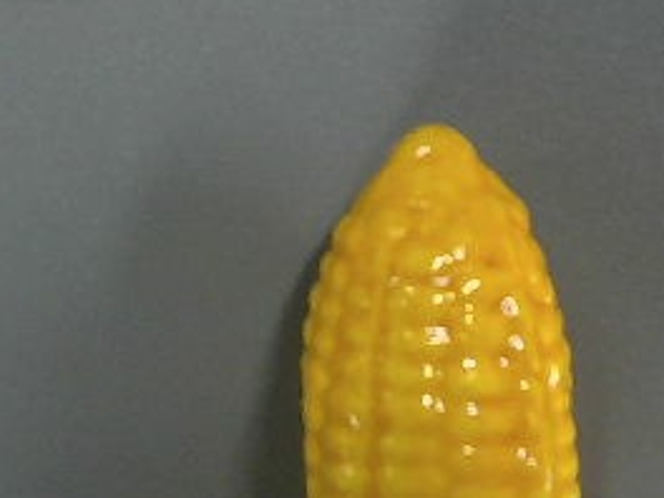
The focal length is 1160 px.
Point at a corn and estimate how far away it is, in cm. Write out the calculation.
Location: (443, 491)
Opposite edges: (304, 455), (575, 448)
Span in the image = sqrt((575 - 304)^2 + (455 - 448)^2) = 271 px
Real span: about 3.6 cm
Distance from the camera = focal length * real span / span in the image = 1160 * 3.6 / 271 = 15.4 cm
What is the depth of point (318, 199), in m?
0.182
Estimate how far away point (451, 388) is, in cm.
14.9
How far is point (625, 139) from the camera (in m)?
0.180
